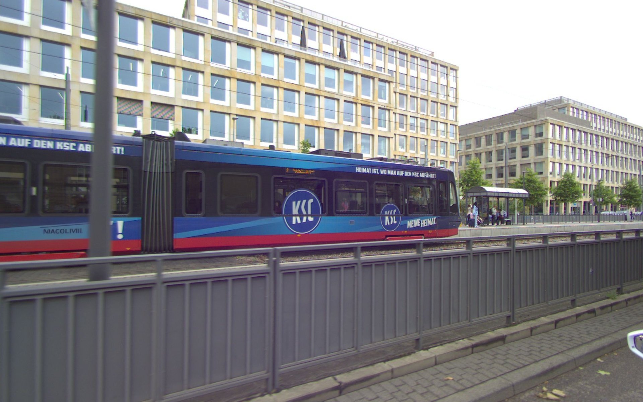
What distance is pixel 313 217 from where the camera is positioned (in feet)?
37.2

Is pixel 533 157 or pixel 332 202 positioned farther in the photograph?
pixel 533 157

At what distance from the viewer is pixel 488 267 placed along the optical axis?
3530mm

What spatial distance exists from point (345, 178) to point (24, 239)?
8972 millimetres

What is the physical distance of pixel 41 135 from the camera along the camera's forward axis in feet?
25.4

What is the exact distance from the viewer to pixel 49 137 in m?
7.82

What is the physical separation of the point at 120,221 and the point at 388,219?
8.97m

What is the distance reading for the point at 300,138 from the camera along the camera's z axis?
38958mm

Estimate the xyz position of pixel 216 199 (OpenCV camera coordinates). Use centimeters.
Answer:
(-314, -11, 965)

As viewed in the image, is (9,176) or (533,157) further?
(533,157)

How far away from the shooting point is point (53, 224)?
779 cm

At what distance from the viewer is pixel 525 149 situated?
75302 millimetres

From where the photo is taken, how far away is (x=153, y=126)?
31.5 meters

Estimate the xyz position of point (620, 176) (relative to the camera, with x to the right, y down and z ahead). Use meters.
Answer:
(63.37, -5.63, 70.55)

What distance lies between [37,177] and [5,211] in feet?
3.12

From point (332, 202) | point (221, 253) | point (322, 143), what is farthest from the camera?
point (322, 143)

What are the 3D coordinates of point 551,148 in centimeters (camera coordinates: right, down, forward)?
(4654, -1070, 6754)

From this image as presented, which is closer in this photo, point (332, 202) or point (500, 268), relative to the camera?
point (500, 268)

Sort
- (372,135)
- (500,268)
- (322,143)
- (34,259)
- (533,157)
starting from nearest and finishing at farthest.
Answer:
(500,268)
(34,259)
(322,143)
(372,135)
(533,157)

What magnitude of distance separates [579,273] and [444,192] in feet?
37.2

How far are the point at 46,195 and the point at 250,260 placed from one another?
5022 mm

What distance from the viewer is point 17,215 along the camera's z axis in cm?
744

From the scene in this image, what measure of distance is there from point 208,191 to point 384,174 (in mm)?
6617
